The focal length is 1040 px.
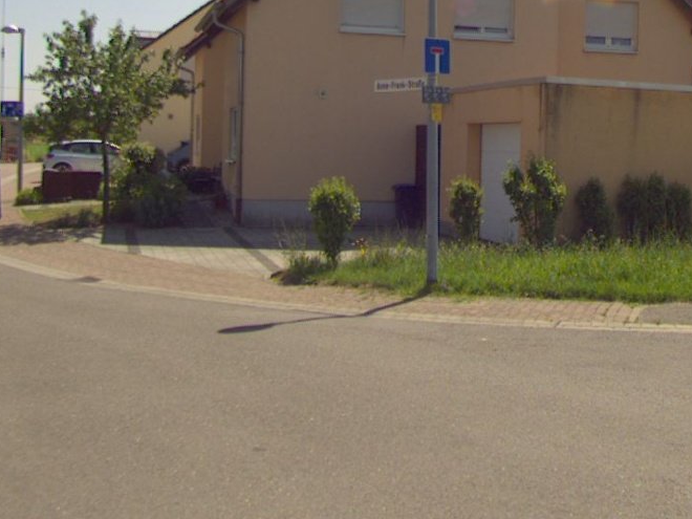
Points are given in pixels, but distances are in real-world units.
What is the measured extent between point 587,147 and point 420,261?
4290mm

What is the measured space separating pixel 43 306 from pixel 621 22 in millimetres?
17837

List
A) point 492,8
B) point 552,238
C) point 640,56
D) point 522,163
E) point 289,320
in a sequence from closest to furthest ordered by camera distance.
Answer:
point 289,320, point 552,238, point 522,163, point 492,8, point 640,56

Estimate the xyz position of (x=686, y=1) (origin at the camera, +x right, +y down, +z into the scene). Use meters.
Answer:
(8.39, -6.10, 24.87)

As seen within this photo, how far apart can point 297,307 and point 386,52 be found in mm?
11831

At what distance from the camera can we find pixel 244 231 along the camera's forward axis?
69.2 ft

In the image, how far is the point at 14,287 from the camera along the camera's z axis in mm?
13399

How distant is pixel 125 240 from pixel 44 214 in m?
5.17

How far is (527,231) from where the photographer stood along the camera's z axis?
1532 centimetres

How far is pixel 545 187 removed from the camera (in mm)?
15560

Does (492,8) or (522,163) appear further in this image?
(492,8)

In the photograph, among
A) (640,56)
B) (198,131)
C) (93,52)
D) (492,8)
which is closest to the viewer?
(93,52)

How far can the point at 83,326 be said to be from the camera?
32.6 ft

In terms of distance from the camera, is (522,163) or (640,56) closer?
(522,163)

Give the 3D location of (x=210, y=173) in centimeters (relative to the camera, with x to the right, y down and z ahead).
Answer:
(-392, -241, 3032)

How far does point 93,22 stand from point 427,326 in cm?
1368

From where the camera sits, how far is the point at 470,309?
11241 millimetres

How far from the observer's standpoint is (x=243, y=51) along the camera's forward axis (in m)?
22.1

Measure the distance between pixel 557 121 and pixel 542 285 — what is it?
14.6 feet

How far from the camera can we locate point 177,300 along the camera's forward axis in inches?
493

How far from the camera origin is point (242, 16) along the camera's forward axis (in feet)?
73.8

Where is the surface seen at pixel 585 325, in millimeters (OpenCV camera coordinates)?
(2373, 627, 10259)

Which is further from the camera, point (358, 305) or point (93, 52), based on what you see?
point (93, 52)
